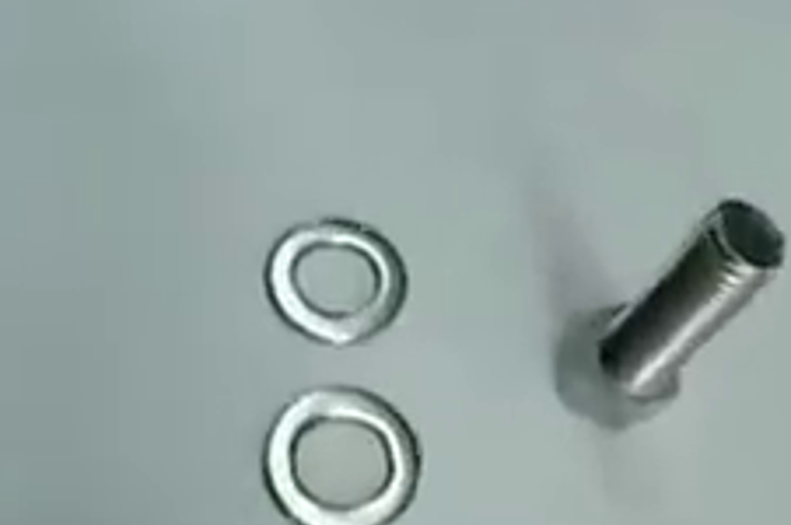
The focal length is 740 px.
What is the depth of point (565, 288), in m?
0.199
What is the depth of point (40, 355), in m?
0.174
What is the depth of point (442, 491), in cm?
16.3
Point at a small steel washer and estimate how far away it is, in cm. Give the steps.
Position in the image: (313, 407)
Endpoints: (267, 465), (418, 465)
Size in the image = 418 - 267 = 151 px
Real size ~ 3.5 cm
Distance from the camera = focal length * real size / size in the image = 740 * 3.5 / 151 = 17.2 cm
